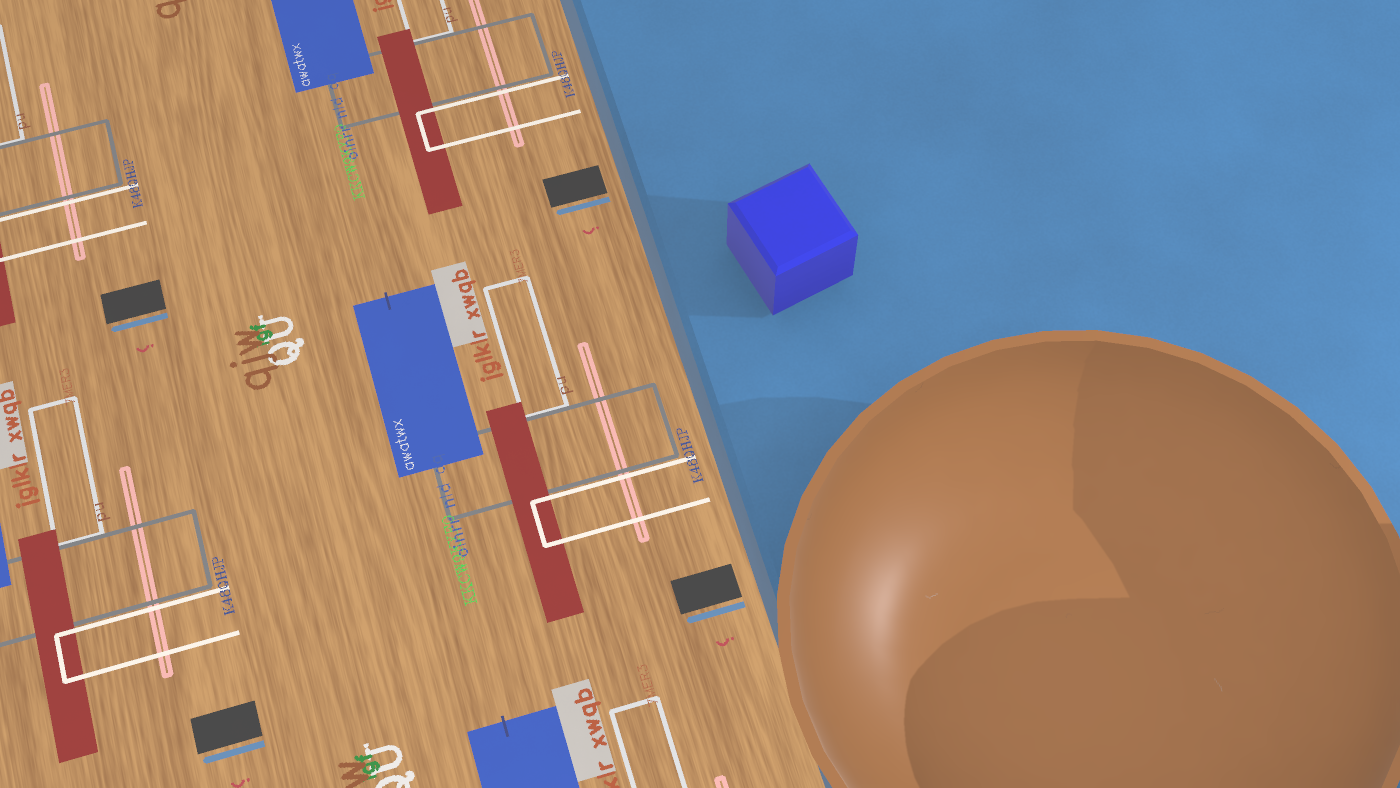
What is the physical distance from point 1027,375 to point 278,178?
918mm

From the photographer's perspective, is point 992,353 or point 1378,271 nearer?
point 992,353

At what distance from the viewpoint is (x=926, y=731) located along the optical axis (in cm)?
53.3

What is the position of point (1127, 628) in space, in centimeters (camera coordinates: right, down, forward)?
(10.8, 5.9, 54.5)

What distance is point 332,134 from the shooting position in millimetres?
1399

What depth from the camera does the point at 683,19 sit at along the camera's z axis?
62.9cm

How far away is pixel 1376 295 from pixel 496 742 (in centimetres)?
73.9

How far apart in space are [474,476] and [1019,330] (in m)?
0.748

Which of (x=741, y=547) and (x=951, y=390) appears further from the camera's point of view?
(x=741, y=547)

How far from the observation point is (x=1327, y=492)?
0.533 metres

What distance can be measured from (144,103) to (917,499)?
38.58 inches

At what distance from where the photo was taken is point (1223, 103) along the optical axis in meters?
0.617

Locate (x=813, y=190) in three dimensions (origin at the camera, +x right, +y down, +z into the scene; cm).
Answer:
(3.0, -5.4, 57.5)

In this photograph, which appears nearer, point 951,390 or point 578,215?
point 951,390

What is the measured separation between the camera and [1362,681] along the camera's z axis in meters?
0.520

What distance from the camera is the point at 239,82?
4.646ft

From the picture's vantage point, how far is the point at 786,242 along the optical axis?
0.568m

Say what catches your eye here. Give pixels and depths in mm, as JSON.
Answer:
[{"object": "bowl", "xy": [1091, 582], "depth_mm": 551}]
